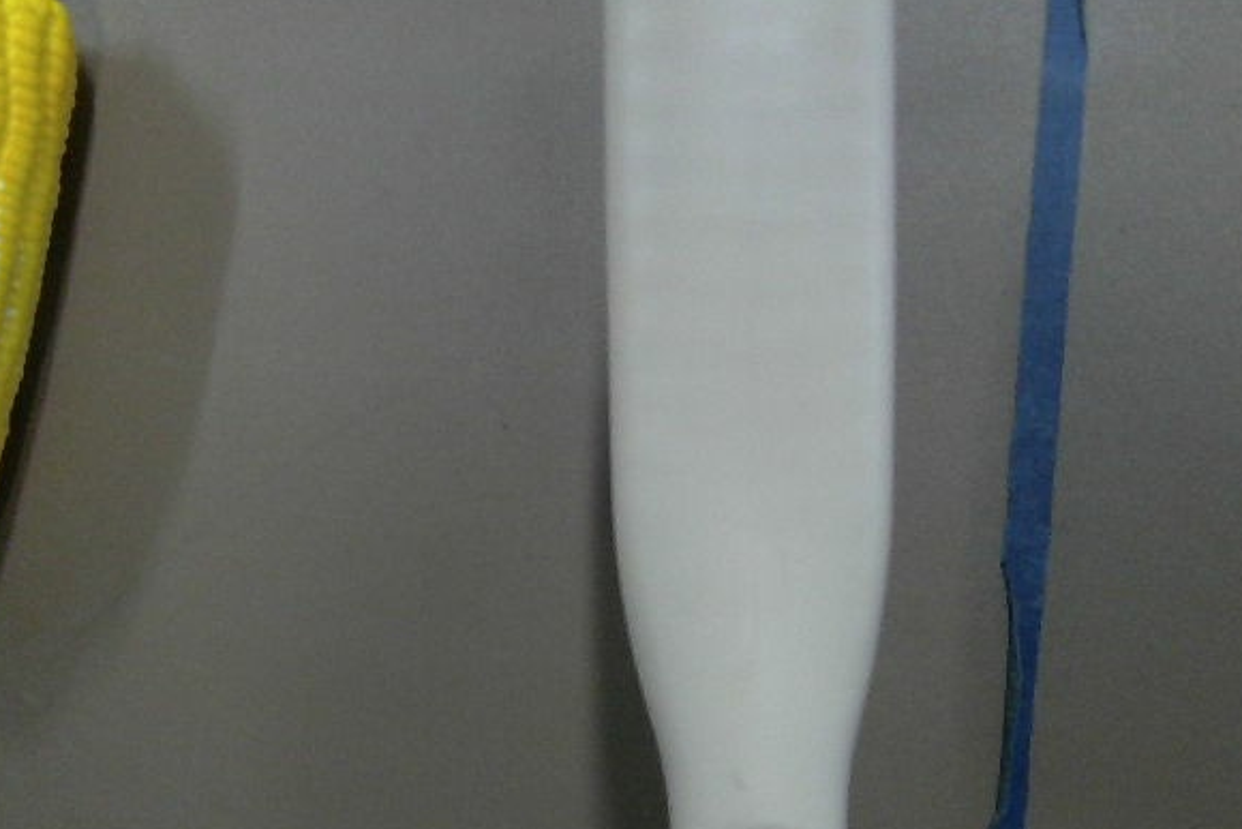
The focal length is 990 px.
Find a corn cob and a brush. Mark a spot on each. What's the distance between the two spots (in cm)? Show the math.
Corn cob: at (16, 208), depth ~ 25.4 cm
Brush: at (756, 382), depth ~ 12.8 cm
Offset in the image plane ~ 18.6 cm
Depth offset = 25.4 - 12.8 = 12.6 cm
Distance = sqrt(offset in the image plane**2 + depth offset**2) = sqrt(18.6**2 + 12.6**2) = 22.5 cm
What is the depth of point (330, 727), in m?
0.253
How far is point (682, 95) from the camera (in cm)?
12.8
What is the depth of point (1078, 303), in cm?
22.5
